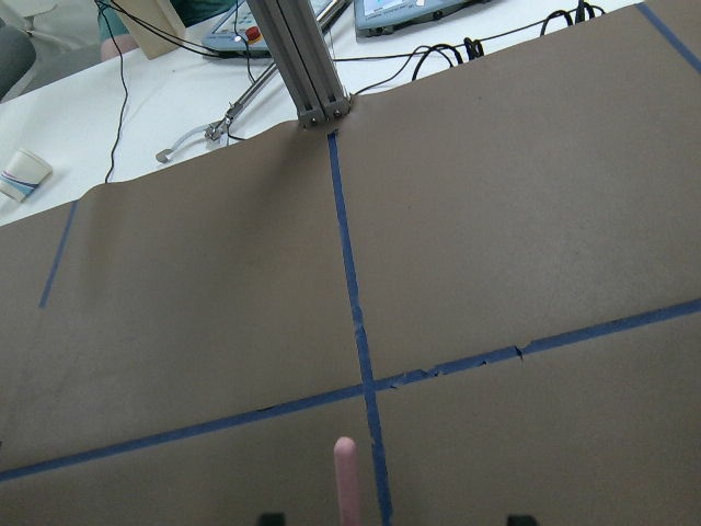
Q1. For my depth test, please say which of the spot at (563, 250) and the spot at (208, 282) is the farther object.
A1. The spot at (208, 282)

Q2. Find the distance between the spot at (563, 250) and the spot at (208, 282). Roughly is fine.
A2. About 37 cm

Q3. What's the range from the camera to the spot at (156, 375)? Roughly is fine.
A3. About 51 cm

Q4. Please estimate how far the spot at (246, 367) lies from the spot at (60, 306). Roughly is fine.
A4. About 30 cm

